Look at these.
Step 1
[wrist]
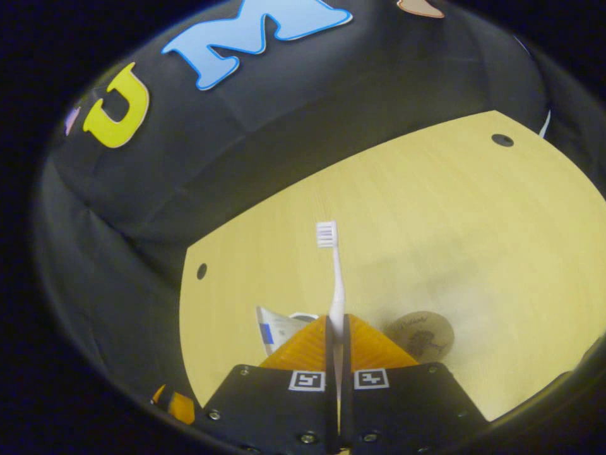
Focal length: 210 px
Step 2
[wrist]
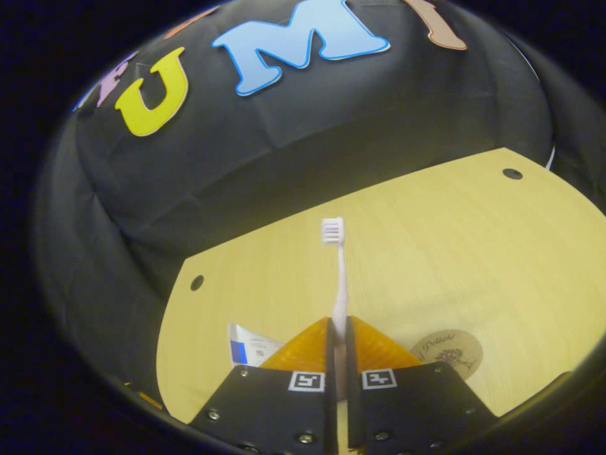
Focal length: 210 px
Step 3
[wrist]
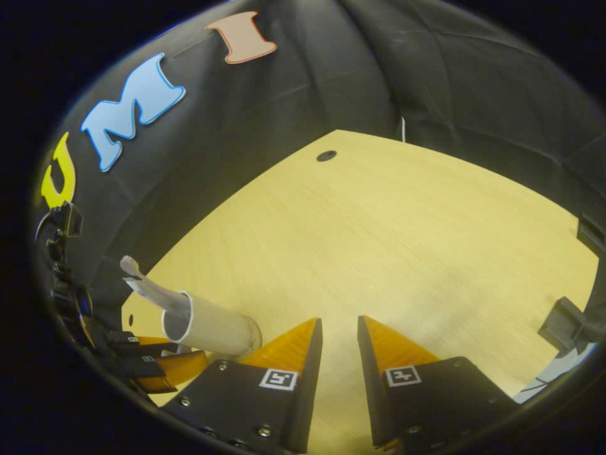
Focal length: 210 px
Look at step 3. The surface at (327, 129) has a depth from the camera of 574 mm.
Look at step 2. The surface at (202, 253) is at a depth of 550 mm.
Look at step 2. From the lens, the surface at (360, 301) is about 246 mm away.
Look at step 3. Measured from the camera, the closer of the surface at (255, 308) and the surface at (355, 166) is the surface at (255, 308).
